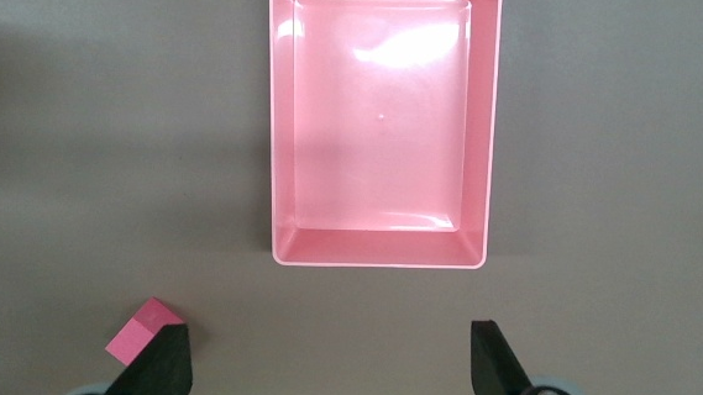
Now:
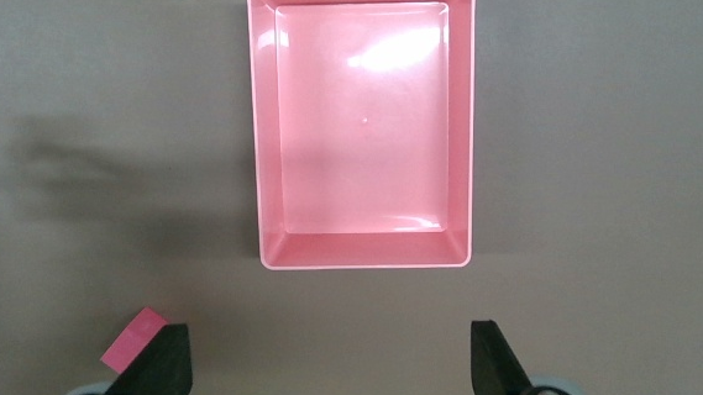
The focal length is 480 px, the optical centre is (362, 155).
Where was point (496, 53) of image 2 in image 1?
[517, 53]
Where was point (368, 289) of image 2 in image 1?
[378, 287]
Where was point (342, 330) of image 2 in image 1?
[350, 326]
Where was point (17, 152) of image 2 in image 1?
[27, 136]
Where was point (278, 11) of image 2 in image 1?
[297, 2]
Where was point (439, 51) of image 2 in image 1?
[459, 48]
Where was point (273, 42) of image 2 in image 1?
[291, 33]
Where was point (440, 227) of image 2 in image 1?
[453, 227]
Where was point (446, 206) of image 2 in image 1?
[460, 206]
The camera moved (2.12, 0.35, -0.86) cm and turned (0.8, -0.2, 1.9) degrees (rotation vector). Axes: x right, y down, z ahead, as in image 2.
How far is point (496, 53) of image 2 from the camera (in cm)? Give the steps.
In image 1: (517, 53)
Lens distortion: small
With the camera's turn undone = (517, 53) rotated by (-0.8, 0.2, -1.9) degrees = (515, 55)
Disparity in x = 515 - 496 = 19 px
Pixels from centre = 515 - 362 = 153 px
Depth = (focal length * move right - pixels from centre * move ahead) / disparity = (480 * 2.12 - 153 * (-0.86)) / 19 = (1017.6 - (-131.58)) / 19 = 1149.18 / 19 = 60.5 cm
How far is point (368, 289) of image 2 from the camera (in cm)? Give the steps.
In image 1: (378, 287)
Lens distortion: small
With the camera's turn undone = (378, 287) rotated by (-0.8, 0.2, -1.9) degrees = (384, 294)
Disparity in x = 384 - 368 = 16 px
Pixels from centre = 384 - 362 = 22 px
Depth = (focal length * move right - pixels from centre * move ahead) / disparity = (480 * 2.12 - 22 * (-0.86)) / 16 = (1017.6 - (-18.92)) / 16 = 1036.52 / 16 = 64.8 cm
